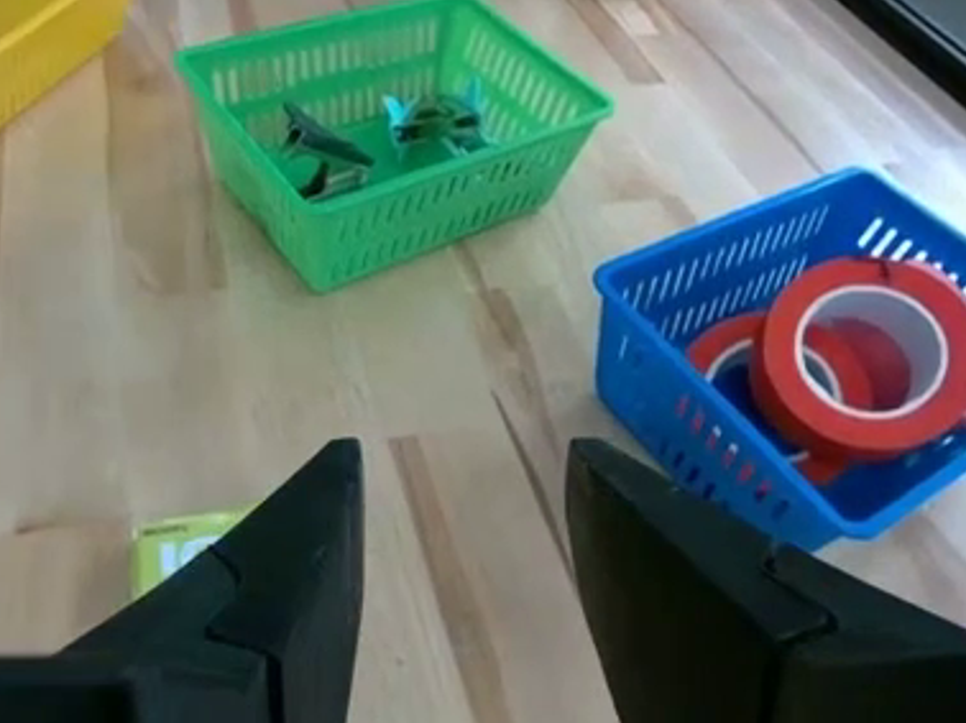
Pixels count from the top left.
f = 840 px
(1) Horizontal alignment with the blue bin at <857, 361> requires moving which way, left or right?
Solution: right
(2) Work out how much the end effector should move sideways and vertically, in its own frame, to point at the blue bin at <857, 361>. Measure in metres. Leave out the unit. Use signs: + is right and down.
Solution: 0.135, 0.044
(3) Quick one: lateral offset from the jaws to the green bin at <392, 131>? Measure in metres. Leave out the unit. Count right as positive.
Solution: -0.018
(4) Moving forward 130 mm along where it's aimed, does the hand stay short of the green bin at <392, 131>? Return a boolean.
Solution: True
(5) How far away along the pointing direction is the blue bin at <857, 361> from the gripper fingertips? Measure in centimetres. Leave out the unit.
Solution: 15.5
